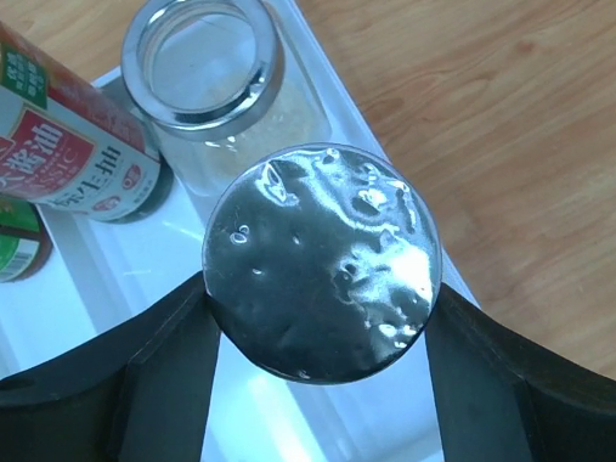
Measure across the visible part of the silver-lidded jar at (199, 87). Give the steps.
True span ~ 6.6 cm
Opposite edges: (147, 114), (288, 42)
Apparent span = sqrt((288 - 147)**2 + (114 - 42)**2) = 158 px
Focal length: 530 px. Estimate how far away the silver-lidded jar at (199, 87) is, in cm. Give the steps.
Depth = focal length * true span / apparent span = 530 * 6.6 / 158 = 22.1 cm
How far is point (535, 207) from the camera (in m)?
0.298
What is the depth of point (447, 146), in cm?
30.9
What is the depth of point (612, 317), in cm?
28.5
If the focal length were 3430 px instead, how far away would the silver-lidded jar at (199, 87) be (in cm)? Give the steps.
Depth = focal length * true span / apparent span = 3430 * 6.6 / 158 = 143.3 cm
